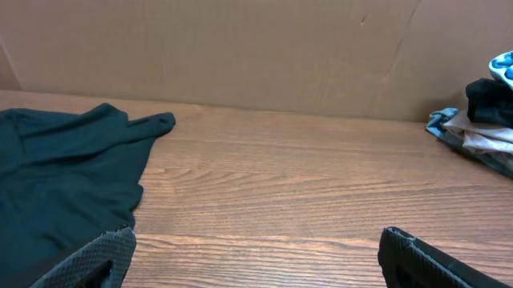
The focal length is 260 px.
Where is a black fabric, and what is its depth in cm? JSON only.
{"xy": [489, 92], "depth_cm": 46.9}
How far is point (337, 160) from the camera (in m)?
0.469
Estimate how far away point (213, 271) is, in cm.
25.9
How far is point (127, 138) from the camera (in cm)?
42.2
